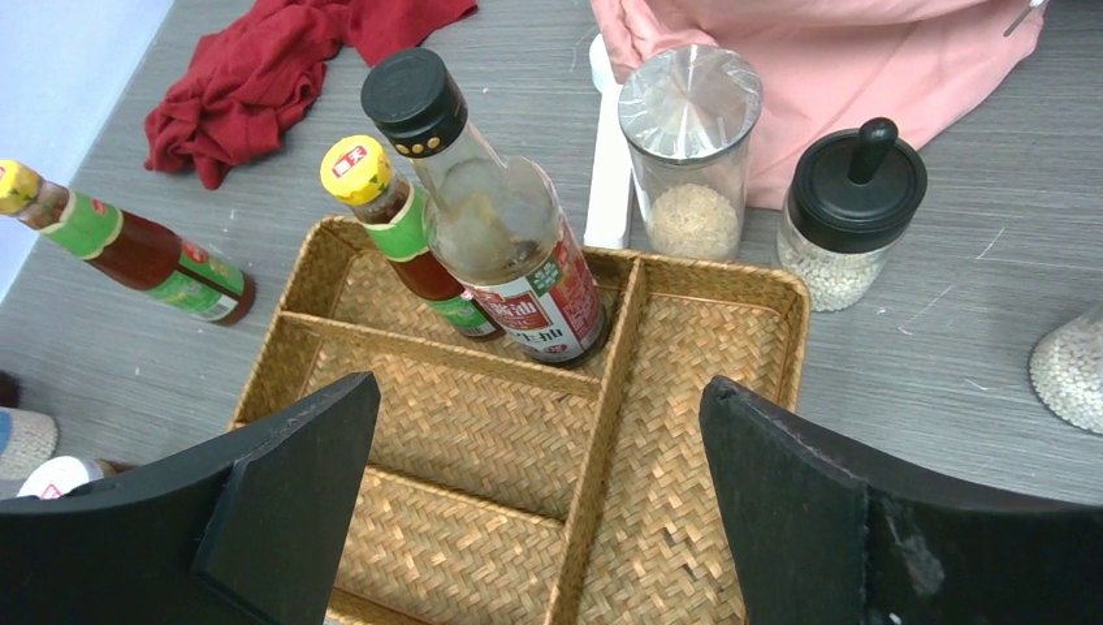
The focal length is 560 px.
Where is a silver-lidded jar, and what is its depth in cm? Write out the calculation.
Position in the image: (691, 94)
Edge pixels: (627, 140), (746, 159)
Size in pixels = √((746 - 627)² + (159 - 140)²) = 121 px
Real size ≈ 5.9 cm
Distance from the camera = focal length × real size / size in pixels = 560 × 5.9 / 121 = 27.3 cm
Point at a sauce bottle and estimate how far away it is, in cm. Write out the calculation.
Position in the image: (128, 246)
Edge pixels: (107, 275), (133, 215)
Size in pixels = √((133 - 107)² + (275 - 215)²) = 65 px
Real size ≈ 4.6 cm
Distance from the camera = focal length × real size / size in pixels = 560 × 4.6 / 65 = 39.6 cm
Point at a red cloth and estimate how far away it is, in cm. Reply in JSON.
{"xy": [242, 97], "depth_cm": 53.2}
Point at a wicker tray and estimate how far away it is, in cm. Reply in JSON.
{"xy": [530, 435], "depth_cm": 39.0}
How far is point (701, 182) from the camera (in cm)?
28.3
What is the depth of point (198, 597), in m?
0.075
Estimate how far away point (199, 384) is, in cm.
47.9
